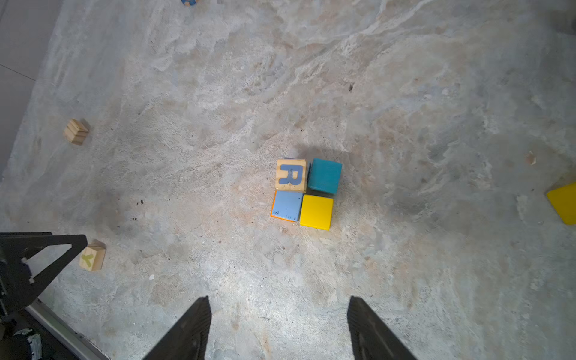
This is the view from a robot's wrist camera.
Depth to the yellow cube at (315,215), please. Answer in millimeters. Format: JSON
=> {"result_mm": 205}
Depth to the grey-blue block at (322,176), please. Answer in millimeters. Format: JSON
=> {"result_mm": 207}
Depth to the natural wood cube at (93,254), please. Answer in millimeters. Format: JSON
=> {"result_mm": 301}
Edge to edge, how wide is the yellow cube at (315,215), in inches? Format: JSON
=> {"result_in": 1.2}
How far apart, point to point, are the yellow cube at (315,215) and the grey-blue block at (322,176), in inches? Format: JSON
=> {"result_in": 1.5}
